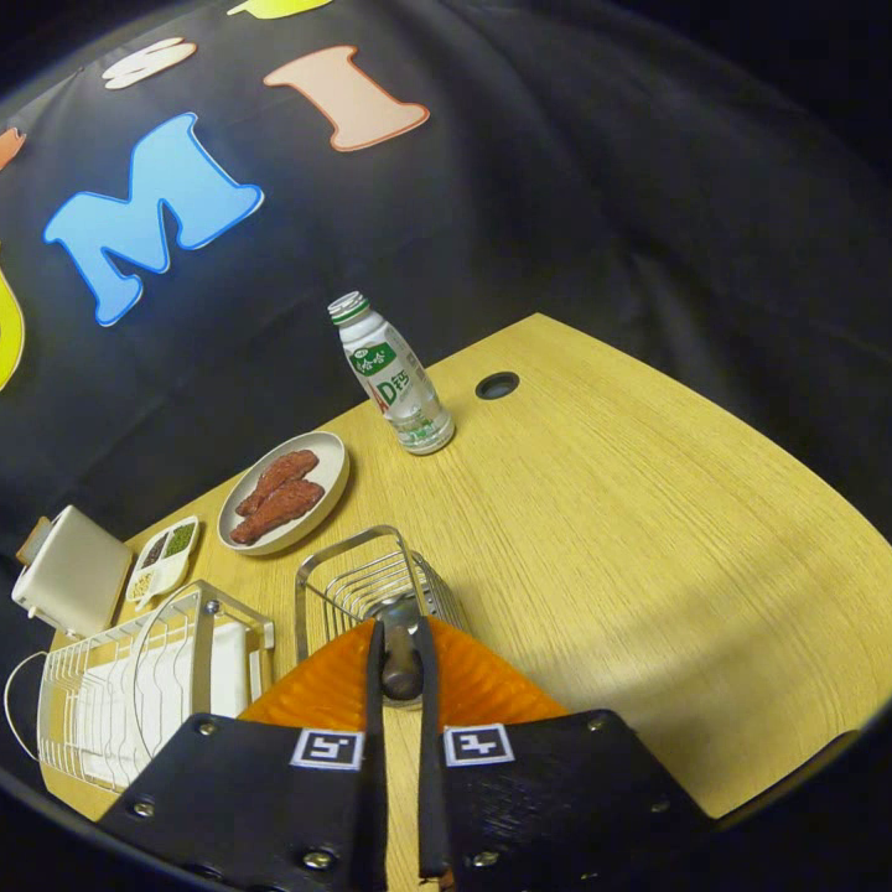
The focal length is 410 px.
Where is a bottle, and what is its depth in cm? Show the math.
Position in the image: (393, 374)
Edges: (364, 389), (416, 356)
Apparent span = √((416 - 364)² + (389 - 356)²) = 62 px
Physical span ≈ 5.8 cm
Depth = focal length · physical span / apparent span = 410 · 5.8 / 62 = 38.4 cm
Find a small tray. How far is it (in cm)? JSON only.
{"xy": [162, 556], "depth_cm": 51.1}
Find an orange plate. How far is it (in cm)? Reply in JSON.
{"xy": [466, 683], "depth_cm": 9.6}
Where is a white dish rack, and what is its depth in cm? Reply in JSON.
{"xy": [133, 695], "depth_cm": 29.0}
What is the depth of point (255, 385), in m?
0.58
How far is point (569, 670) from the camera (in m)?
0.18
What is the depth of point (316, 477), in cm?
48.9
